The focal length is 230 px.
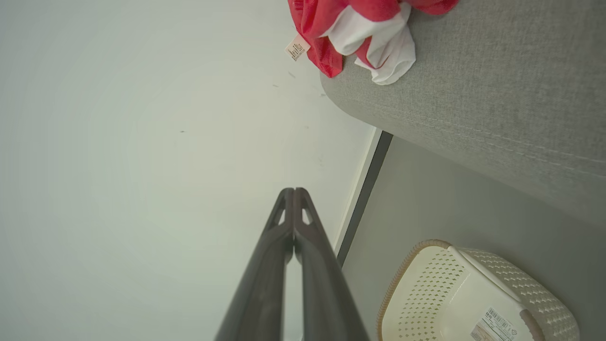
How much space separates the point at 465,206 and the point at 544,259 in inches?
6.10

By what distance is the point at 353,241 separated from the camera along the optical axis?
0.864 meters

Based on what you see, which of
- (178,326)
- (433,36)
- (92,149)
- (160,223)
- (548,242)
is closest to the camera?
(433,36)

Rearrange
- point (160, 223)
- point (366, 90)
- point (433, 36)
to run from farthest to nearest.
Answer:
1. point (160, 223)
2. point (366, 90)
3. point (433, 36)

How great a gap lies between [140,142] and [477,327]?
33.44 inches

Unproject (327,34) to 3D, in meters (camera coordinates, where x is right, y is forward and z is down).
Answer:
(0.020, 0.181, -0.125)

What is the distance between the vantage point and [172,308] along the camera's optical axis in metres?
0.857

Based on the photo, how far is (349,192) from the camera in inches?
30.29

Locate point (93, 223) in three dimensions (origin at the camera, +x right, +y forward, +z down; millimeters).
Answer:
(-589, 623, 95)

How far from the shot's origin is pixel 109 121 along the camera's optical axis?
51.6cm

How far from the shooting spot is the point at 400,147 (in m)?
0.665

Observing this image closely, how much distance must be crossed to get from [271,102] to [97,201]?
53.5cm

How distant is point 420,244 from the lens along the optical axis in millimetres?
412

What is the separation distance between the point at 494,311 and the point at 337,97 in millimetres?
472

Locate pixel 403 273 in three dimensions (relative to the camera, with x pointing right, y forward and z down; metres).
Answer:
(0.199, 0.447, 0.166)

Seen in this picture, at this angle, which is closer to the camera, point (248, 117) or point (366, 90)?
point (366, 90)

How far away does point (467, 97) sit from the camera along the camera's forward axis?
0.150 metres

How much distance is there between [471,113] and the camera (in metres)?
0.153

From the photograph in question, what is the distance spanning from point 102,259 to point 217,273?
1.144ft

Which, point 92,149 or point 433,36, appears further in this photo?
point 92,149

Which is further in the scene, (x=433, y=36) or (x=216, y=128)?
(x=216, y=128)

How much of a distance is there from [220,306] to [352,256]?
56.1cm

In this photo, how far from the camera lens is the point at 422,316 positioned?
50.6 centimetres
